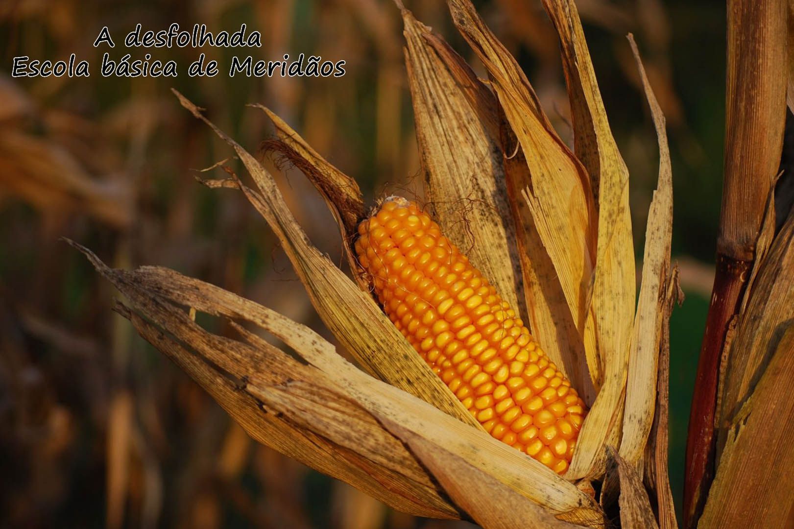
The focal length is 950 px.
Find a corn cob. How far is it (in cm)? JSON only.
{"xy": [469, 333], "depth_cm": 42.7}
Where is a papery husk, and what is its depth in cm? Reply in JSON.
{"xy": [341, 410], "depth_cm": 39.7}
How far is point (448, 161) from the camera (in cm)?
47.7
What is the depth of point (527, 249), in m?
0.468
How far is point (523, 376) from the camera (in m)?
0.423
